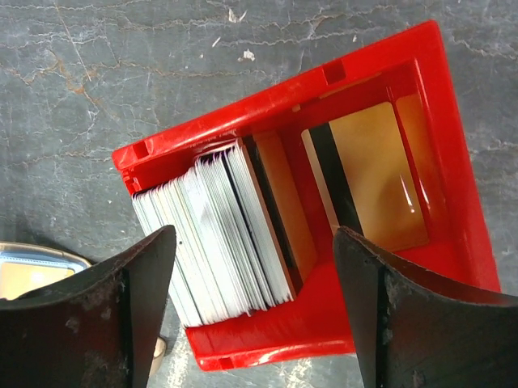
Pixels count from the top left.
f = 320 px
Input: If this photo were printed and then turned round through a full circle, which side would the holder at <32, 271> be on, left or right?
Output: left
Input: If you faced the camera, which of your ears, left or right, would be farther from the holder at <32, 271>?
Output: left
